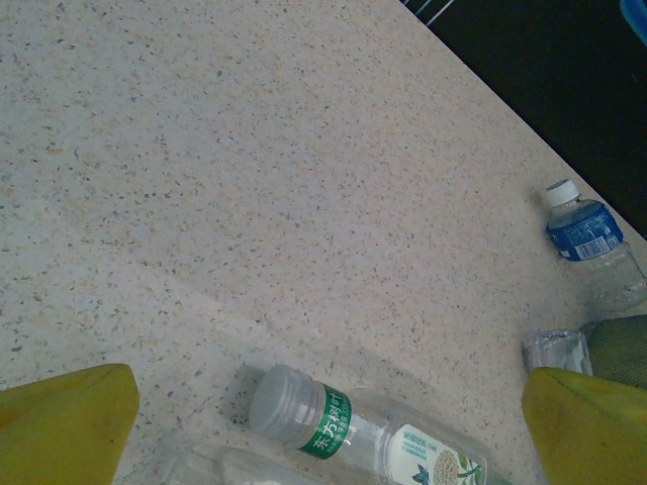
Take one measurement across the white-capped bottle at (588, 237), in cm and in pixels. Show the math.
Actual span ≈ 16.7 cm
Opposite edges: (556, 182), (628, 307)
Span in the image = sqrt((628 - 556)^2 + (307 - 182)^2) = 144 px
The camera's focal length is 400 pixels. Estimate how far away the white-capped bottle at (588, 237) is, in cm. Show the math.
Distance = focal length * actual span / span in the image = 400 * 16.7 / 144 = 46.4 cm
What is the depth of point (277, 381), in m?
0.222
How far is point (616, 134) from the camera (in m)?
0.506
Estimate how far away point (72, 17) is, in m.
0.252
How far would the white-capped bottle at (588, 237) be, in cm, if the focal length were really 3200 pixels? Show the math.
Distance = focal length * actual span / span in the image = 3200 * 16.7 / 144 = 371.1 cm
